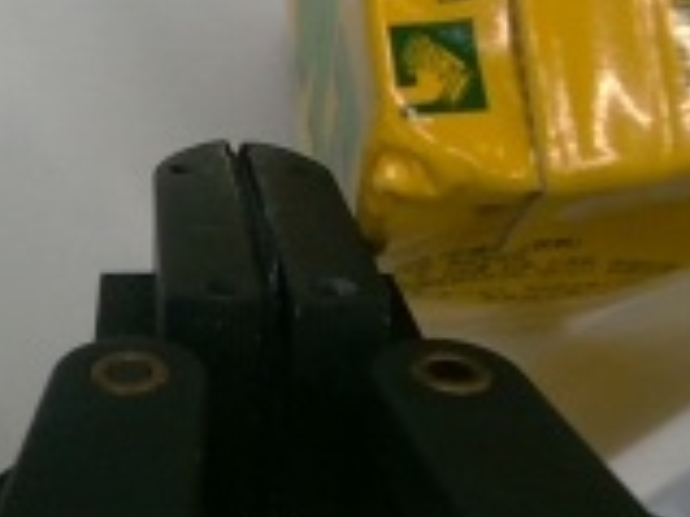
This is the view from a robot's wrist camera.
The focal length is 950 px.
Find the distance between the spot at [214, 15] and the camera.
0.180 metres
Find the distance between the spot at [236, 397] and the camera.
0.081 metres
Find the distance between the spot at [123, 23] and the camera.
0.180 metres
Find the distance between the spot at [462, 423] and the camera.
0.072 metres
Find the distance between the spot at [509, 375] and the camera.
0.078 metres
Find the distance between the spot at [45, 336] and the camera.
0.170 metres
